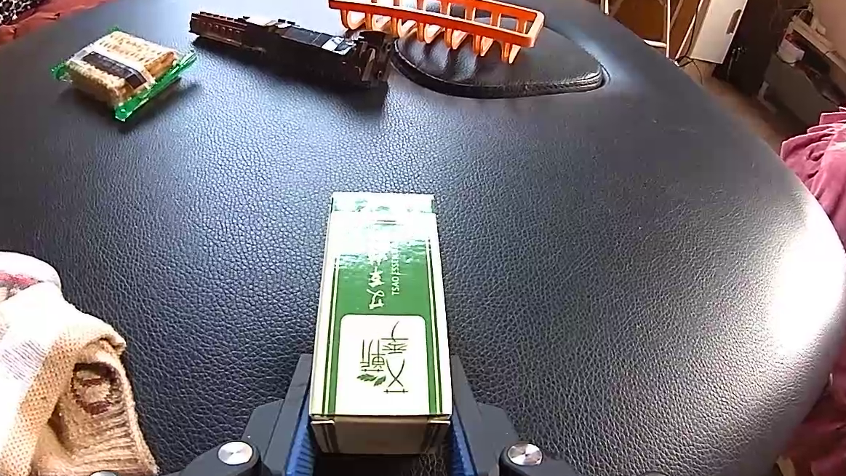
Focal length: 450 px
If you spun the picture half a turn, which of the black toy train or the rolled sock at pixel x=22, y=367 would sit higher in the frame?
The rolled sock
When painting this scene from back to front, would the black toy train be painted after the rolled sock at pixel x=22, y=367?
No
Suppose the black toy train is moved to where the rolled sock at pixel x=22, y=367 now sits. Which way does it go in the image, left or right?
Left
If y counts upward from the bottom of the image, does max(y of the cracker pack, y of the rolled sock at pixel x=22, y=367) equal the y of the cracker pack?
Yes
In a depth visualization where nearer surfaces are drawn brighter, which would appear darker, the black toy train or the rolled sock at pixel x=22, y=367?
The black toy train
To approach the black toy train from the side away from the cracker pack, do I come in from the right or left, in the camera view?
Right
